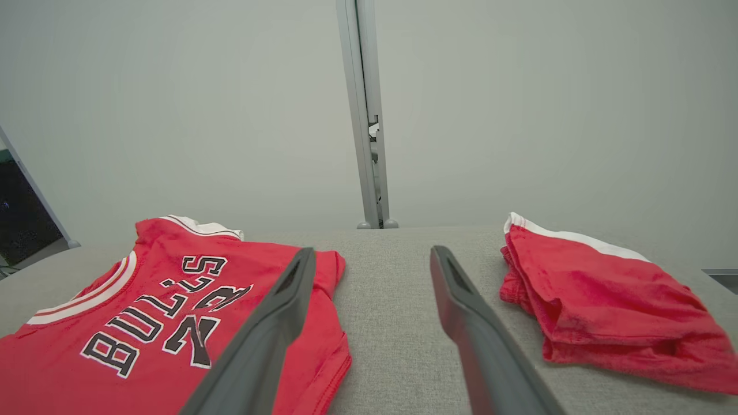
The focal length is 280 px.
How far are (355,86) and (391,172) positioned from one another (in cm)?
21.1

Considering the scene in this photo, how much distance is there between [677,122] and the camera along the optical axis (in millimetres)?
561

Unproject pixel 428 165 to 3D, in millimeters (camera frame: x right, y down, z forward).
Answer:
(146, -99, 673)

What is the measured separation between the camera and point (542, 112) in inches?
23.38

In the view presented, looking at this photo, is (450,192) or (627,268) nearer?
(627,268)

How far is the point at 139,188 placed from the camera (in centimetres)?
75.1

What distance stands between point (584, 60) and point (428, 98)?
1.018ft

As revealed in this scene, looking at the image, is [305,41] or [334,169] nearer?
[305,41]

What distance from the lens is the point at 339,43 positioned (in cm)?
58.2

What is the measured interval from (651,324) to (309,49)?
0.66m

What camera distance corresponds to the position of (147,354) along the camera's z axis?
0.24 meters

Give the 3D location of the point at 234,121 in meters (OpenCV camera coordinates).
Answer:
(-0.307, -0.198, 0.661)

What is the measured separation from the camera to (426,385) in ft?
0.66

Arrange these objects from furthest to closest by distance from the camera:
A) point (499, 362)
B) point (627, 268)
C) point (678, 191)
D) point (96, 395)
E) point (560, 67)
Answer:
point (678, 191), point (560, 67), point (627, 268), point (96, 395), point (499, 362)

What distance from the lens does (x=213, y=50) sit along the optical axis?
600 millimetres

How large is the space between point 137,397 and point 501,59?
2.369 feet

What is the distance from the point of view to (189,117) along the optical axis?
66.4 centimetres

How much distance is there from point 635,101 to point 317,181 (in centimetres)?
70.6

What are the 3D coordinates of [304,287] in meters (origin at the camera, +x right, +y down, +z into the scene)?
(-0.020, 0.025, 0.090)

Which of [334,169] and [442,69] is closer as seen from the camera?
[442,69]

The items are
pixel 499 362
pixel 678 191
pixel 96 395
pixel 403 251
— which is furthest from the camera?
pixel 678 191

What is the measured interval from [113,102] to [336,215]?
59.8cm

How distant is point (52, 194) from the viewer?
0.78 metres
